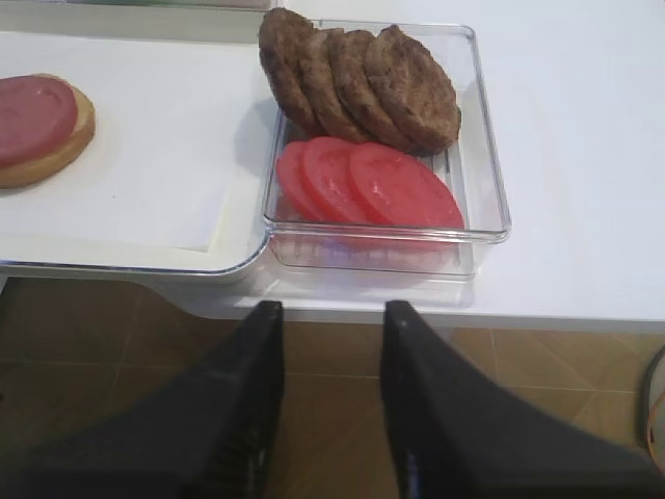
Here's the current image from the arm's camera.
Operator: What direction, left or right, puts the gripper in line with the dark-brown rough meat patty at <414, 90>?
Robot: With respect to the fingers, the dark-brown rough meat patty at <414, 90> is located on the right.
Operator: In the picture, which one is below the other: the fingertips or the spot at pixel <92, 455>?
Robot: The spot at pixel <92, 455> appears below the fingertips in the picture.
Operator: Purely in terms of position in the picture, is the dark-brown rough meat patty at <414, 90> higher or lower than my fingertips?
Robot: The dark-brown rough meat patty at <414, 90> is higher in the picture.
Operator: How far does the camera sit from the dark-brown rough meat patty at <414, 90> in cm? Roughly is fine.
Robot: The camera sees the dark-brown rough meat patty at <414, 90> at a depth of 34 centimeters.
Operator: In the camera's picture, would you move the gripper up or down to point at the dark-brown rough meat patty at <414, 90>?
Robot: For pointing at the dark-brown rough meat patty at <414, 90>, the required shift in the wrist image is up.
